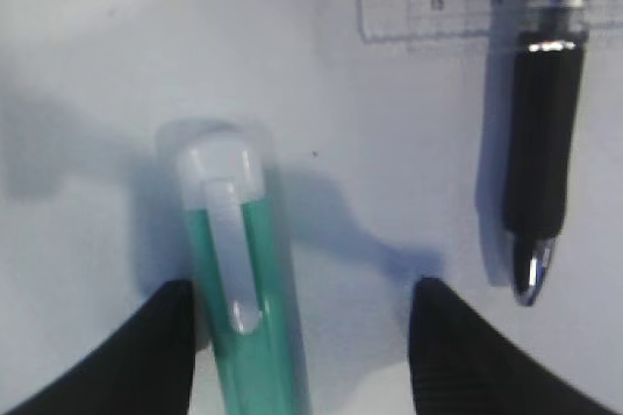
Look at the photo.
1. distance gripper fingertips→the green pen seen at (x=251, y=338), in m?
About 0.012 m.
